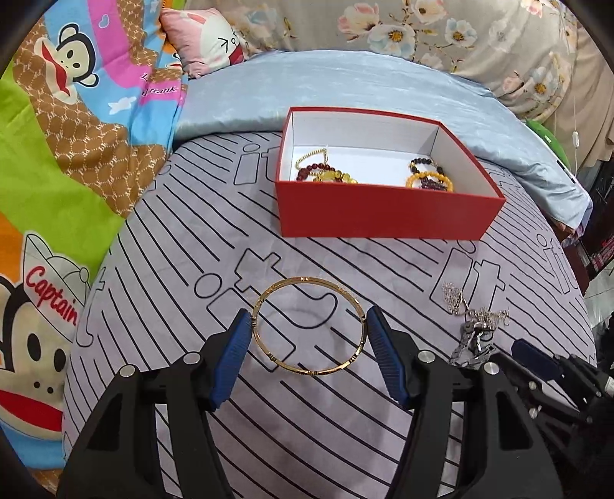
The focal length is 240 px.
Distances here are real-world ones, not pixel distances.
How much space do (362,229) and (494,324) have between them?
16.3 centimetres

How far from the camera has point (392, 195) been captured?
6.97 inches

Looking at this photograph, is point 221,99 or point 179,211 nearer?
point 179,211

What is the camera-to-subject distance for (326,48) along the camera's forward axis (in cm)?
77.3

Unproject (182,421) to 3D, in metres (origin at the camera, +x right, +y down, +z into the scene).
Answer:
(-0.034, 0.048, 0.046)

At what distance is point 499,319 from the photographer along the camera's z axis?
164 millimetres

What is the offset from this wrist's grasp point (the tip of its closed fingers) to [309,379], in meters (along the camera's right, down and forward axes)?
(0.002, 0.057, 0.017)

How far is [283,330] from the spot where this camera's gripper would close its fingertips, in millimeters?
51

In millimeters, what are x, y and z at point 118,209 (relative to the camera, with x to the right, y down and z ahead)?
(-300, -63, 284)

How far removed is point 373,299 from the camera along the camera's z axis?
185 millimetres

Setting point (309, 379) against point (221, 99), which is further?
point (221, 99)

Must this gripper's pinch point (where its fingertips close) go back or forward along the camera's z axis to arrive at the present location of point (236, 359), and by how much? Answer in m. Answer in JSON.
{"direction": "back", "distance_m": 0.039}

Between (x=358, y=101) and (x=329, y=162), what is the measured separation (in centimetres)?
19.7

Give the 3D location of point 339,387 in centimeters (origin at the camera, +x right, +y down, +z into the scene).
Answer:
(2.3, 9.7, 14.4)

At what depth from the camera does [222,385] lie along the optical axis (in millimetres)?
71

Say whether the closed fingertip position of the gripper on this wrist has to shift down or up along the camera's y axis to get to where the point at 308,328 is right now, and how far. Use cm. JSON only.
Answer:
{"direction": "down", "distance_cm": 2.5}

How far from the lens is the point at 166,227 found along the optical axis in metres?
0.23

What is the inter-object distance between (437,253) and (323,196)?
0.422ft

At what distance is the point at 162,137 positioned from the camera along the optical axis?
0.32 metres

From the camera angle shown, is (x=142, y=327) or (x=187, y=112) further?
(x=187, y=112)

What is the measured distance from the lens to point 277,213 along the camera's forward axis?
244 millimetres

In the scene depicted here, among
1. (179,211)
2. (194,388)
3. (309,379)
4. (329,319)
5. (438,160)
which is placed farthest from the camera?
(438,160)

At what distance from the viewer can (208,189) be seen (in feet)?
0.88

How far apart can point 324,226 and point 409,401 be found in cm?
16.7

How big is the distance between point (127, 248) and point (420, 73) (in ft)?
3.61

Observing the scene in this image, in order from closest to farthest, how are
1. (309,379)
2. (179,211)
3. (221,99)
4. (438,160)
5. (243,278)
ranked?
(309,379) → (243,278) → (179,211) → (438,160) → (221,99)

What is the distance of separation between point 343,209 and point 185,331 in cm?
16.5
